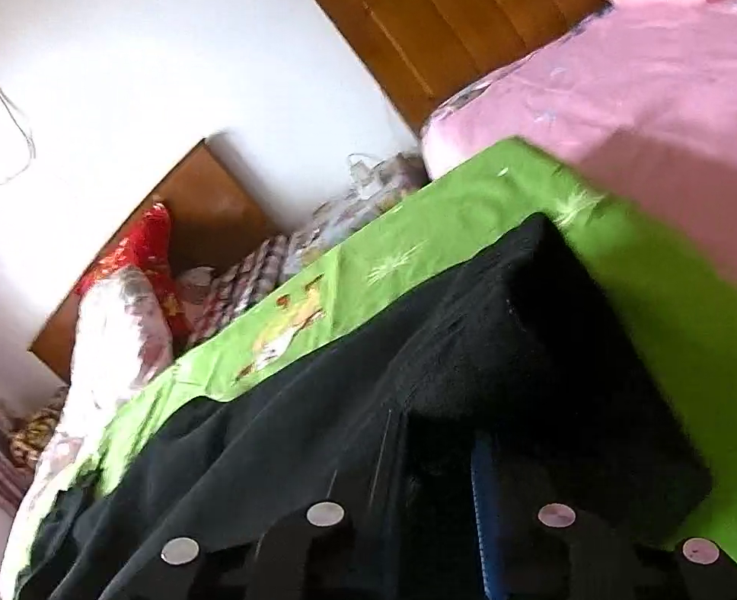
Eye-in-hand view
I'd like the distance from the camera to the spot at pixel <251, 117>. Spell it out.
One hundred sixty-one centimetres
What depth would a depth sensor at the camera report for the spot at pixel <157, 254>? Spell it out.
One hundred sixty-four centimetres
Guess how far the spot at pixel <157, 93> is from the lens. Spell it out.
One hundred fifty-four centimetres
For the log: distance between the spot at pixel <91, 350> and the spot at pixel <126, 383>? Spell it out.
Thirty-eight centimetres
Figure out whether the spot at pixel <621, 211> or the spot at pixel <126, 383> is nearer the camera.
The spot at pixel <621, 211>
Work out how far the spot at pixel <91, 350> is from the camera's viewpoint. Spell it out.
One hundred fifty-seven centimetres
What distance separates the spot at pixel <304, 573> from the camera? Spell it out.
Six centimetres
